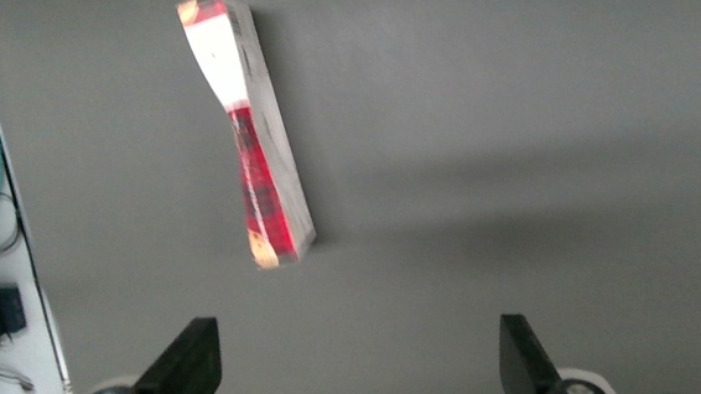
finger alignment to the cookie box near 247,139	11 centimeters left and 3 centimeters up
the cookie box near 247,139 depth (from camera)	41 centimeters
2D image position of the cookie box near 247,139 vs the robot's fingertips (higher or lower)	higher
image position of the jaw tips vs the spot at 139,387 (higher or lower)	higher
